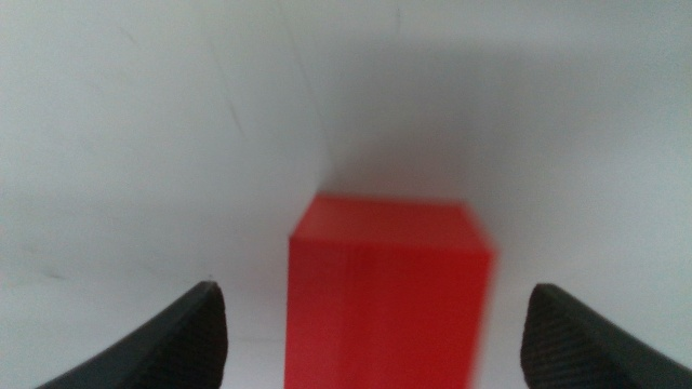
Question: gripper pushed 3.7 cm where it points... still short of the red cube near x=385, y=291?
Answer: no

